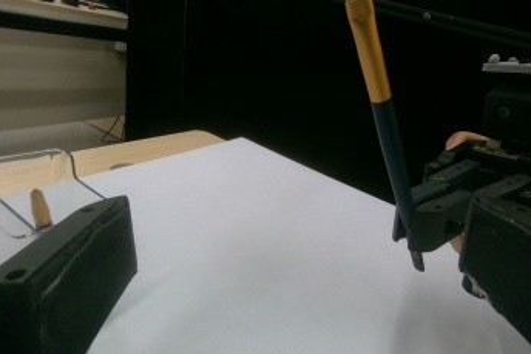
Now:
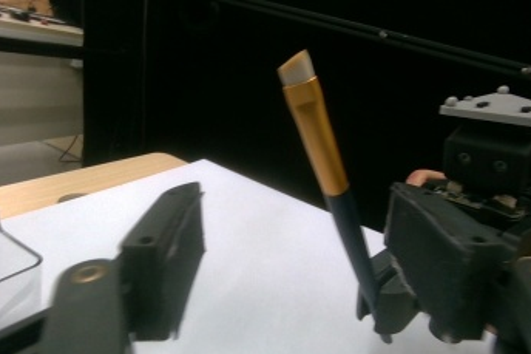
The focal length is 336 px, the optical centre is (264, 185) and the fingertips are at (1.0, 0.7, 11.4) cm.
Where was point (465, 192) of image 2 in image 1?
[503, 147]
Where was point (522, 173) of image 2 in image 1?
out of view
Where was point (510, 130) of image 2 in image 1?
out of view
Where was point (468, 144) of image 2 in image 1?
[508, 97]
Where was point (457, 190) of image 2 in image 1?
[496, 146]
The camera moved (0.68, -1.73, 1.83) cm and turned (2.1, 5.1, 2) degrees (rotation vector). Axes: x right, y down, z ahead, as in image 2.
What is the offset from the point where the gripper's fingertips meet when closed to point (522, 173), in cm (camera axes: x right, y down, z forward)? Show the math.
In image 1: out of view, so can't triangulate
Depth ≈ 17.5 cm
Right of the camera ≈ 13.6 cm
Down from the camera ≈ -0.6 cm
From the fingertips = (right, down, depth) - fingertips = (13.6, -0.6, 17.5) - (1.0, 0.7, 11.4) = (12.6, -1.3, 6.1) cm
Between the fingers? no
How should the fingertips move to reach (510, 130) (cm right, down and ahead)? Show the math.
In image 1: out of view, so can't triangulate
Depth ≈ 17.9 cm
Right of the camera = (x - centre x) * depth / focal length = (510 - 264) * 17.9 / 336 = 13.1 cm
Down from the camera = (y - centre y) * depth / focal length = (130 - 185) * 17.9 / 336 = -2.9 cm
From the fingertips = (right, down, depth) - fingertips = (13.1, -2.9, 17.9) - (1.0, 0.7, 11.4) = (12.1, -3.6, 6.5) cm
Between the fingers? no
